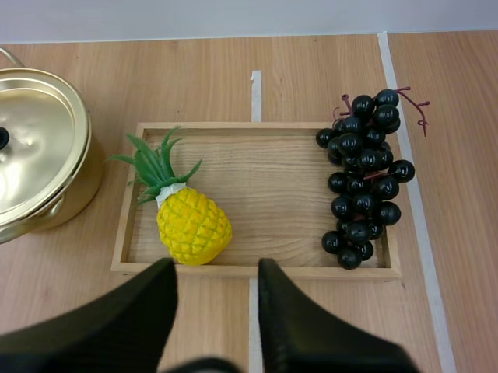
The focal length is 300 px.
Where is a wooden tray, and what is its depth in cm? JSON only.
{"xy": [265, 172], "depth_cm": 32.0}
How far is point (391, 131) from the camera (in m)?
0.276
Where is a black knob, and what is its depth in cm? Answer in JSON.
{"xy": [4, 134], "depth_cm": 26.7}
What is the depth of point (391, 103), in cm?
26.5
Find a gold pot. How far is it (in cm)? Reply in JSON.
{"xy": [50, 153], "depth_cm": 26.8}
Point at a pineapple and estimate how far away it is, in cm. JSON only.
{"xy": [194, 225], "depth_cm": 24.3}
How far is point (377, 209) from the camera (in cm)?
25.9
